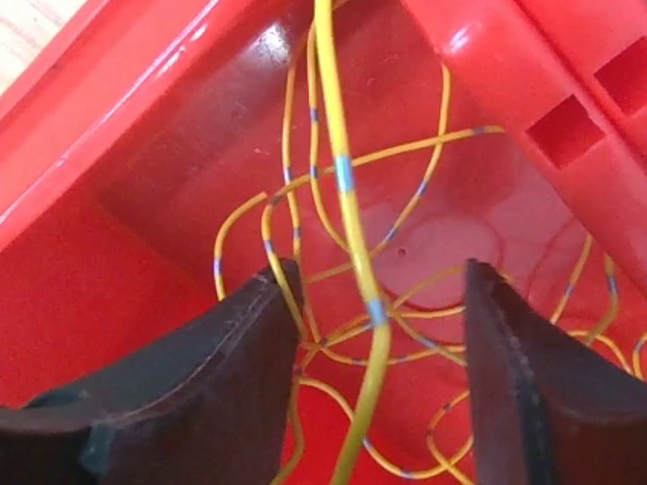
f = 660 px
the surface at (302,14) distance from lens: 14.2 cm
the surface at (456,276) distance from lens: 17.3 cm
the surface at (136,0) distance from lens: 11.0 cm
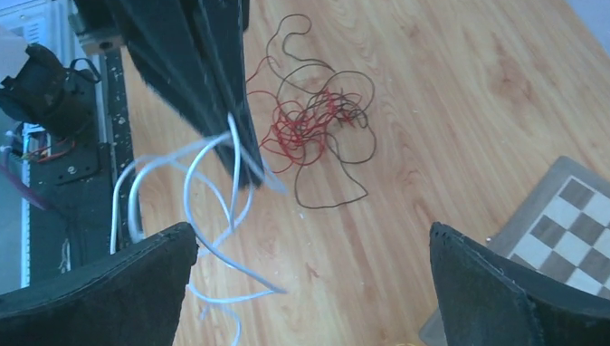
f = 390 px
the surface at (597,63) distance from lens: 53.7 cm
the surface at (480,229) distance from lens: 46.7 cm
the surface at (81,95) distance from lens: 63.1 cm
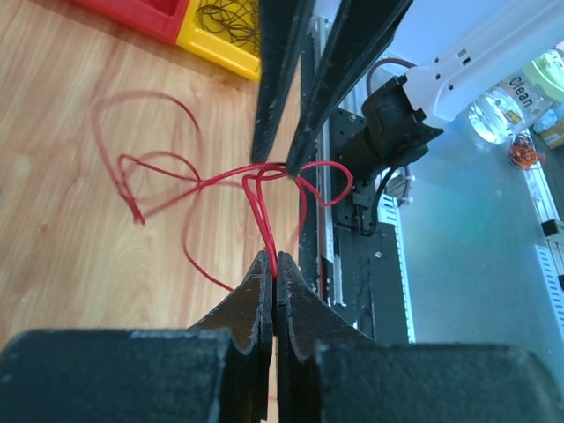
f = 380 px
the surface at (112,216) distance from lens: 36.7 cm
the surface at (224,66) distance from lens: 48.7 cm
the surface at (436,43) distance from lens: 73.1 cm
